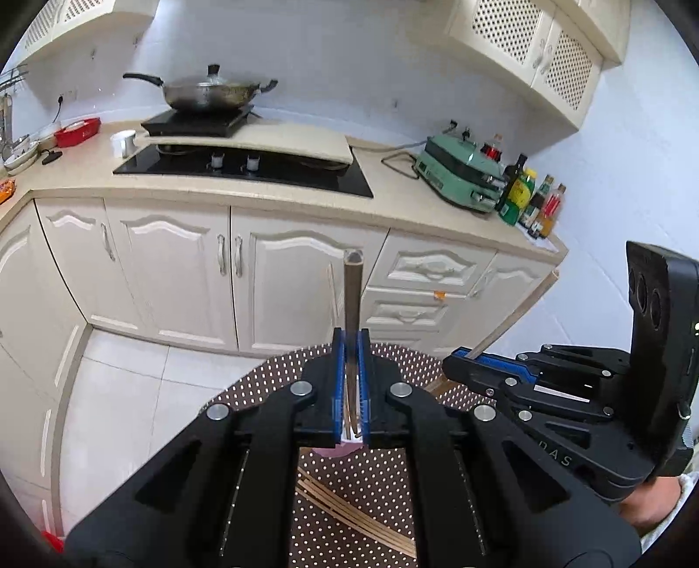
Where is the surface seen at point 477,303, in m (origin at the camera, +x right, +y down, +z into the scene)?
(0.484, 0.129, 0.954)

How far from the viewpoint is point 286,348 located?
99.7cm

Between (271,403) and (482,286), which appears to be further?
(482,286)

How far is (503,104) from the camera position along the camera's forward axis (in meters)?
0.923

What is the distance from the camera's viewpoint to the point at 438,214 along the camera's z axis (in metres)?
0.739

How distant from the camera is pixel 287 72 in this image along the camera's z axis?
2.622 feet

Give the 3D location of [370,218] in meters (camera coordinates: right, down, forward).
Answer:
(0.044, -0.122, 0.633)

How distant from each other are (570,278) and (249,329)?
1257mm

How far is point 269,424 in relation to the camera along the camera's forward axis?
2.49 inches

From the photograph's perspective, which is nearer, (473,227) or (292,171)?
(292,171)

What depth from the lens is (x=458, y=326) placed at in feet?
3.429

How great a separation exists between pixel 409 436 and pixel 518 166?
42.48 inches

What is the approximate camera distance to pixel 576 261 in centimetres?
79.6

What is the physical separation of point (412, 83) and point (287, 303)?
3.148ft

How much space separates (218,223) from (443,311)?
31.76 inches

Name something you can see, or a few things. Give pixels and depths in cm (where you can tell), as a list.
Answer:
- wok [205,92]: 51.7 cm
- black hob [245,166]: 62.0 cm
- green appliance [459,171]: 75.4 cm
- dark wooden chopstick [352,293]

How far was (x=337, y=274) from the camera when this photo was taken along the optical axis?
0.756 m
